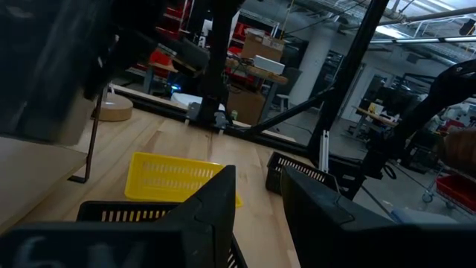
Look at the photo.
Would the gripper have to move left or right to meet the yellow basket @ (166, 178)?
Left.
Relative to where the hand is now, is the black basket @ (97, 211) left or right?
Left.
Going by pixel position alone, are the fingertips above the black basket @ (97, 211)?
Yes.
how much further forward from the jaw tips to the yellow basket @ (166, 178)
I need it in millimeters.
253 millimeters.
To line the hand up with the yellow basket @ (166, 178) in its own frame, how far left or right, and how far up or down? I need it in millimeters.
Left: 133 millimeters, then down: 145 millimeters.
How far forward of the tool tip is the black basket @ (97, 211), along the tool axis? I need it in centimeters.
11.4 centimeters.
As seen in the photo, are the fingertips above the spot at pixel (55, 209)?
Yes.
